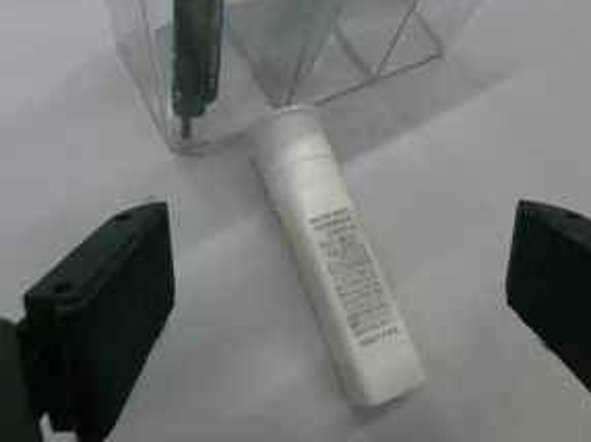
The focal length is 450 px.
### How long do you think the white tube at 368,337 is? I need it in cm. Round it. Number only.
9

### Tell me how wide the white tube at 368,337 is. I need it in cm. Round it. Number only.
2

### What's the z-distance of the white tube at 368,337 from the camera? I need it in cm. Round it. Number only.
12

